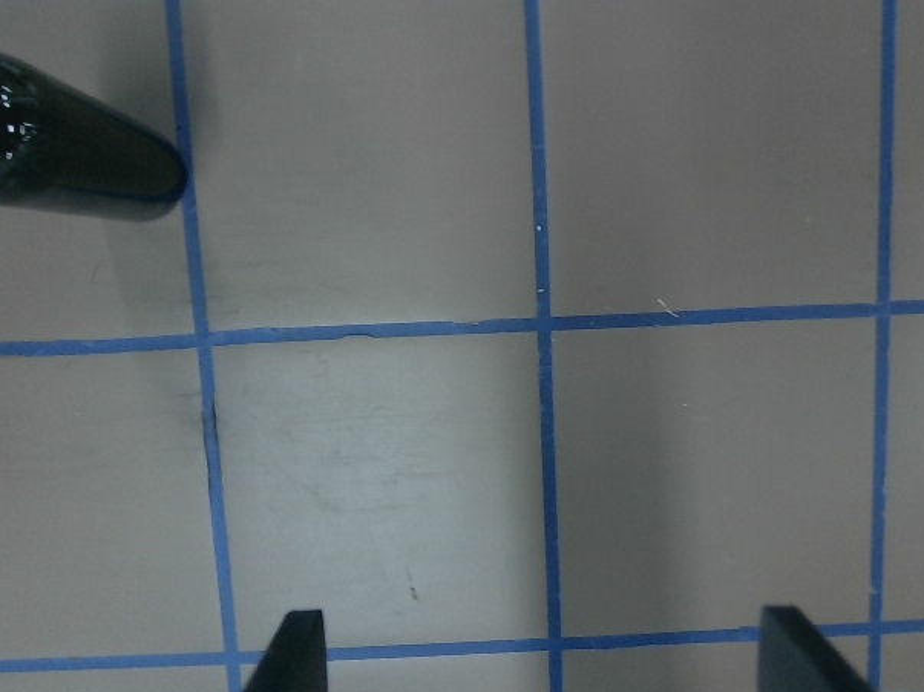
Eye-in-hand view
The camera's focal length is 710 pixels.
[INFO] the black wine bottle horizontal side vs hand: Left.
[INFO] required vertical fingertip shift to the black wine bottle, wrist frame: 14.3 centimeters up.
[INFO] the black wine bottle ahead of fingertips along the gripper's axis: 19.9 centimeters.
